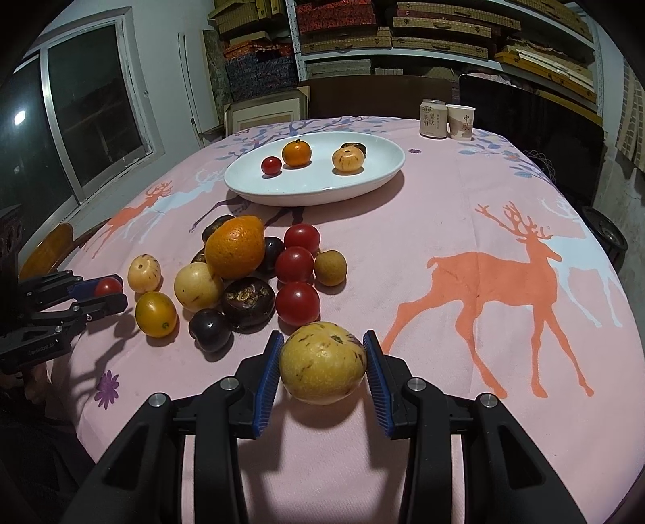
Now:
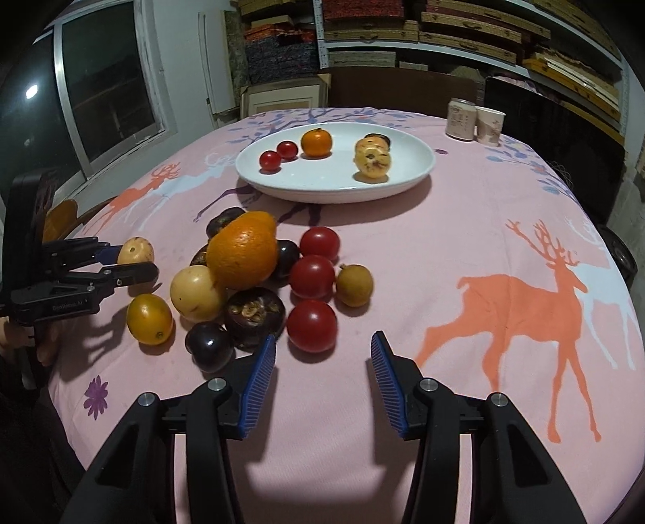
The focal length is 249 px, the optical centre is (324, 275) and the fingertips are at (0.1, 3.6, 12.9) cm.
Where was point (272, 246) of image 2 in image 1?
[260, 240]
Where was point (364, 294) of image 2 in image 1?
[338, 273]
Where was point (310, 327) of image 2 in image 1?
[295, 304]
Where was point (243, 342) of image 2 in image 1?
[239, 324]
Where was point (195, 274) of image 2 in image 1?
[196, 269]
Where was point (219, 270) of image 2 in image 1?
[216, 262]
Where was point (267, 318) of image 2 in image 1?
[258, 300]
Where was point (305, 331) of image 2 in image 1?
[291, 308]
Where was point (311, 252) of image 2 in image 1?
[293, 245]
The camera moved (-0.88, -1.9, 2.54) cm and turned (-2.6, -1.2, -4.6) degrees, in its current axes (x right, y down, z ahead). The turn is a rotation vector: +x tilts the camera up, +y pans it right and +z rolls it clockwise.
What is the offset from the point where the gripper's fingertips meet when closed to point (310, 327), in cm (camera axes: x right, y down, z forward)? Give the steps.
In image 1: (295, 304)
Lens distortion: small
Corrected for the turn = (295, 304) rotated by (2.6, 1.2, 4.6) degrees = (299, 290)
Parallax in y = 290 - 327 = -37 px
Pixels from centre = 290 - 275 = 15 px
Depth = (focal length × move down - pixels from centre × move ahead) / parallax = (249 × (-1.9) - 15 × 2.54) / (-37) = (-473.1 - 38.1) / (-37) = -511.2 / (-37) = 13.8 cm
Right of the camera = (x - centre x) × depth / focal length = (310 - 324) × 13.8 / 249 = -0.8 cm
Down from the camera = (y - centre y) × depth / focal length = (327 - 275) × 13.8 / 249 = 2.9 cm
From the fingertips = (right, down, depth) - fingertips = (-0.8, 2.9, 13.8) - (0.1, 3.6, 12.9) = (-0.9, -0.7, 0.9) cm
Is that point where the fingertips would close? maybe
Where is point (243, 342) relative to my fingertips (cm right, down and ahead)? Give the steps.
In image 1: (239, 324)
Lens distortion: small
Corrected for the turn = (239, 324) rotated by (2.6, 1.2, 4.6) degrees = (242, 305)
Parallax in y = 305 - 342 = -37 px
Pixels from centre = 305 - 275 = 30 px
Depth = (focal length × move down - pixels from centre × move ahead) / parallax = (249 × (-1.9) - 30 × 2.54) / (-37) = (-473.1 - 76.2) / (-37) = -549.3 / (-37) = 14.8 cm
Right of the camera ≈ -5.1 cm
Down from the camera ≈ 4.3 cm
From the fingertips = (right, down, depth) - fingertips = (-5.1, 4.3, 14.8) - (0.1, 3.6, 12.9) = (-5.2, 0.7, 1.9) cm
Is that point where the fingertips would close? no
